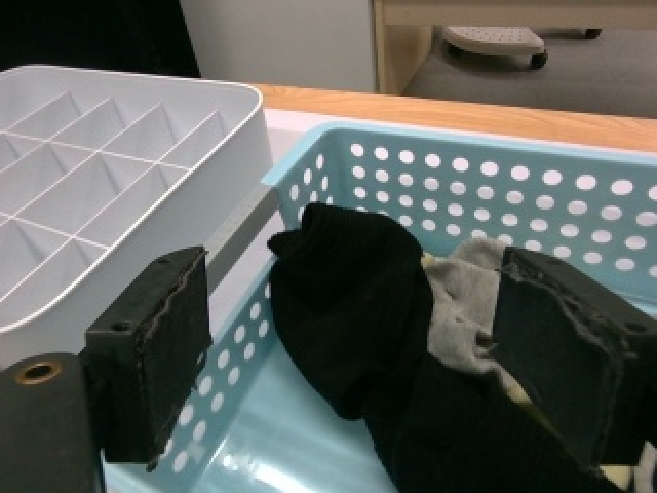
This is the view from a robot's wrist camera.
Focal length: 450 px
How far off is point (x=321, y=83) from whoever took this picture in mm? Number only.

1602

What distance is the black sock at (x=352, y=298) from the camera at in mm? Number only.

220

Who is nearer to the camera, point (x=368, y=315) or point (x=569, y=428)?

point (x=569, y=428)

